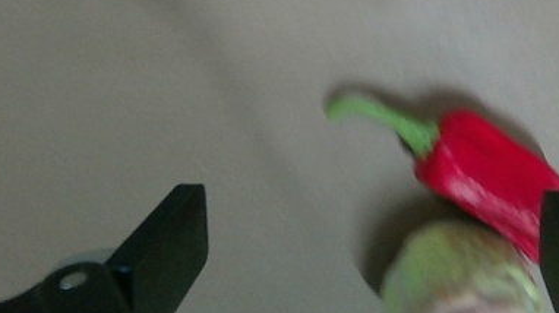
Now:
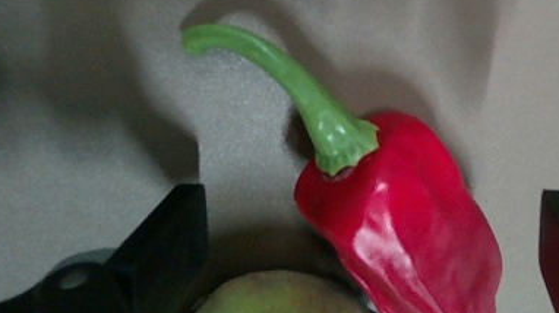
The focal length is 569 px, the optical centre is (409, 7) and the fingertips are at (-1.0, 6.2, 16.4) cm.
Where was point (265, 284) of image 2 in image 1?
[428, 234]
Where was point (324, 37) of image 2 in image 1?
[396, 87]
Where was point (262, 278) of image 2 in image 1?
[427, 232]
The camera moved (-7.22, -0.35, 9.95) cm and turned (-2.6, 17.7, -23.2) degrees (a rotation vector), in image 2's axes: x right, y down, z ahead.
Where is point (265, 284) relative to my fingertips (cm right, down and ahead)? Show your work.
Same point in image 1: (428, 234)
Lens distortion: small
Without the rotation = (428, 234) rotated by (2.6, -17.7, 23.2) degrees = (162, 171)
Shift in y = 171 − 284 = -113 px
Pixels from centre = 171 − 7 = 164 px
Depth = (focal length × move down − pixels from centre × move ahead) ÷ shift = (569 × (-0.35) − 164 × 9.95) ÷ (-113) = (-199.15 − 1631.8) ÷ (-113) = -1830.95 ÷ (-113) = 16.2 cm
Right of the camera = (x − centre x) × depth ÷ focal length = (265 − 409) × 16.2 ÷ 569 = -4.1 cm
Down from the camera = (y − centre y) × depth ÷ focal length = (284 − 7) × 16.2 ÷ 569 = 7.9 cm
From the fingertips = (right, down, depth) − fingertips = (-4.1, 7.9, 16.2) − (-1.0, 6.2, 16.4) = (-3.1, 1.7, -0.2) cm
Is that point where the fingertips would close? maybe
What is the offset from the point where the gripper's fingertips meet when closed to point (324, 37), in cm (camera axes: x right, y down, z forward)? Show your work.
Same point in image 1: (396, 87)
Lens distortion: small
Without the rotation = (396, 87) rotated by (2.6, -17.7, 23.2) degrees = (191, 17)
Shift in x = 191 − 324 = -133 px
Pixels from centre = 191 − 409 = -218 px
Depth = (focal length × move right − pixels from centre × move ahead) ÷ shift = (569 × (-7.22) − (-218) × 9.95) ÷ (-133) = (-4108.18 − (-2169.1)) ÷ (-133) = -1939.08 ÷ (-133) = 14.6 cm
Right of the camera = (x − centre x) × depth ÷ focal length = (324 − 409) × 14.6 ÷ 569 = -2.2 cm
Down from the camera = (y − centre y) × depth ÷ focal length = (37 − 7) × 14.6 ÷ 569 = 0.8 cm
From the fingertips = (right, down, depth) − fingertips = (-2.2, 0.8, 14.6) − (-1.0, 6.2, 16.4) = (-1.2, -5.4, -1.8) cm
Is that point where the fingertips would close? no
